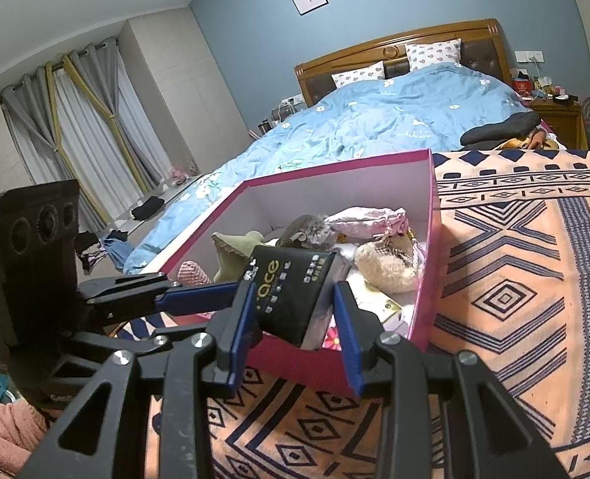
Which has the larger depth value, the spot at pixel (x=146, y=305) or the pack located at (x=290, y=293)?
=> Looks like the spot at pixel (x=146, y=305).
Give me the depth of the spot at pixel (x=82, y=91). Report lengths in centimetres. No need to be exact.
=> About 159 centimetres.
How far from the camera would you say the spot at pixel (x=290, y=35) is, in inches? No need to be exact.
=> About 73 inches from the camera.
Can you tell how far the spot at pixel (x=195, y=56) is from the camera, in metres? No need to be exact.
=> Maybe 2.17 metres.
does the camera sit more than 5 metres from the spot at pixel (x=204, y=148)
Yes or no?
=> No.
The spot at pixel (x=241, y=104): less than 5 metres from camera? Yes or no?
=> Yes.
